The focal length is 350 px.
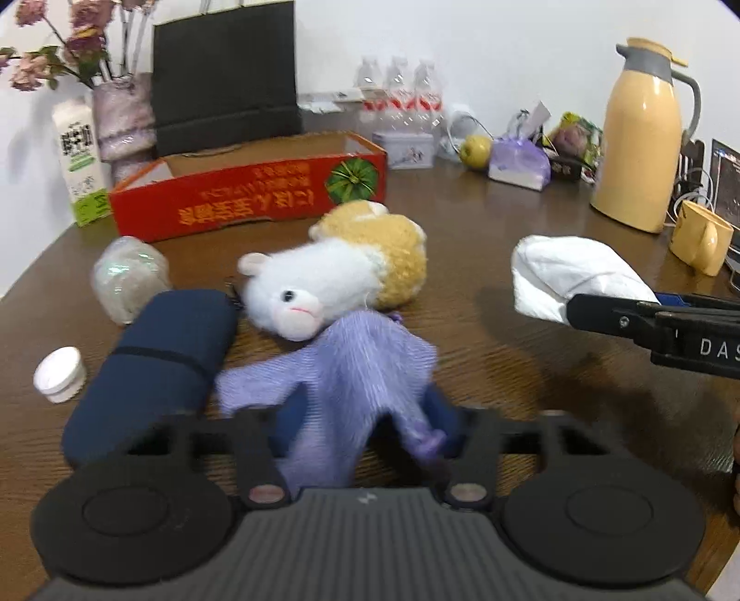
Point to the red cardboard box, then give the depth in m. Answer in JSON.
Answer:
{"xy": [250, 204], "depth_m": 0.357}

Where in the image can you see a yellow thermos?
(648, 139)

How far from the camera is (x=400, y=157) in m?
0.592

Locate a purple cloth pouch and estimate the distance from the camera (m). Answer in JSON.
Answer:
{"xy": [366, 365], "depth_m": 0.135}

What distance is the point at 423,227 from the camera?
0.363 metres

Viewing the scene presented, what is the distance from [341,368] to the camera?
0.143 meters

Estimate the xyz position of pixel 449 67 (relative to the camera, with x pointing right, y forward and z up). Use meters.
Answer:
(0.183, 0.625, 0.543)

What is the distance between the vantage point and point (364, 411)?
0.121m

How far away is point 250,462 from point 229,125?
58.6cm

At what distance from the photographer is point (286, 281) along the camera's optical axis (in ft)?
0.612

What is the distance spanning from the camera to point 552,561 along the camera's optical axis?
0.037m

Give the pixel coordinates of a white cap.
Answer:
[60,375]

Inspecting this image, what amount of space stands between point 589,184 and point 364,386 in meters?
0.786

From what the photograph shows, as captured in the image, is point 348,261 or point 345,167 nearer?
point 348,261

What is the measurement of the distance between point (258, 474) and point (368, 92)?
589mm

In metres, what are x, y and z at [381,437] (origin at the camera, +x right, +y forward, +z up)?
(0.006, 0.149, -0.058)

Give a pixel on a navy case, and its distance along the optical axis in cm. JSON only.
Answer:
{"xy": [153, 356], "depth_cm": 15.2}

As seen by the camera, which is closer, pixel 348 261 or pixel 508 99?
pixel 348 261

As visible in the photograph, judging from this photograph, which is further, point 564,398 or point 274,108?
point 274,108

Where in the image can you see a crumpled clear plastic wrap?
[130, 278]

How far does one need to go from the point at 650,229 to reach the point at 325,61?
672 mm

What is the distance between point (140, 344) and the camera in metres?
0.160

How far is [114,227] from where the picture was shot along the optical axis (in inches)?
16.37
